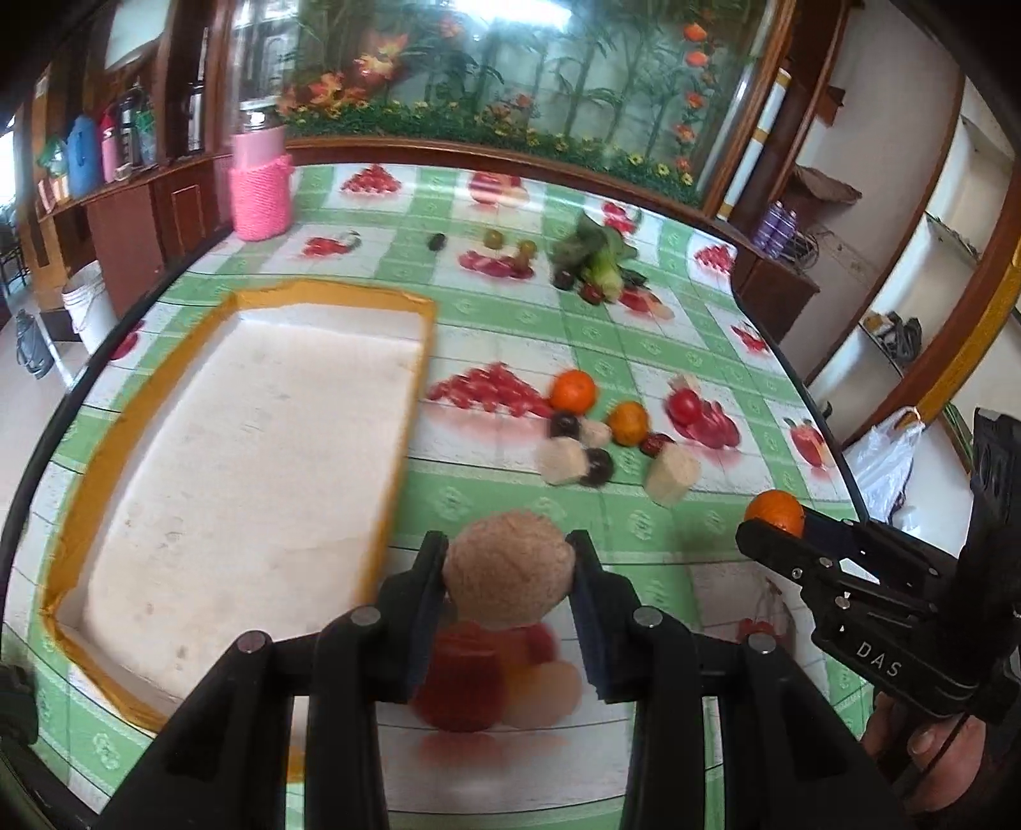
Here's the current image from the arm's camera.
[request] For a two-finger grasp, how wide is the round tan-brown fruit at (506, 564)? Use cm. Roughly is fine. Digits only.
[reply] 3
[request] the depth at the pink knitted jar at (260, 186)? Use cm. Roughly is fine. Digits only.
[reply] 31
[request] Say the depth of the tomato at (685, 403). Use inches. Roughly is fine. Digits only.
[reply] 12
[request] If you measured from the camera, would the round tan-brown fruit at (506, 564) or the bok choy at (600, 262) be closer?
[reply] round tan-brown fruit
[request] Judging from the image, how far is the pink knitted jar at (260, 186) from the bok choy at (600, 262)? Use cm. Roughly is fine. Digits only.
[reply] 40
